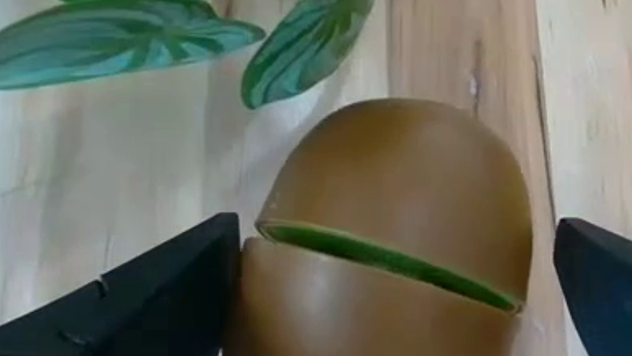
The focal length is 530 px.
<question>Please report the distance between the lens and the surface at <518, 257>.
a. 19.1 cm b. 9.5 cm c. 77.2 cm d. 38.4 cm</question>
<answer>b.</answer>
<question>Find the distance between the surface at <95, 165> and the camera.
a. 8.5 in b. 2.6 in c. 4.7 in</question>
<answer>c.</answer>
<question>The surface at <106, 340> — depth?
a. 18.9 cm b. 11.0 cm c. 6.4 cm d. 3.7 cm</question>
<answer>c.</answer>
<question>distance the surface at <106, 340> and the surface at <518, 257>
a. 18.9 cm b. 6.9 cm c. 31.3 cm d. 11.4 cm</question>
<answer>b.</answer>
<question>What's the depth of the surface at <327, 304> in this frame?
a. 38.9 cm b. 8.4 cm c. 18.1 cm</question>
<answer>b.</answer>
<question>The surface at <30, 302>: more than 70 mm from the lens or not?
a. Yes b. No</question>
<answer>a.</answer>
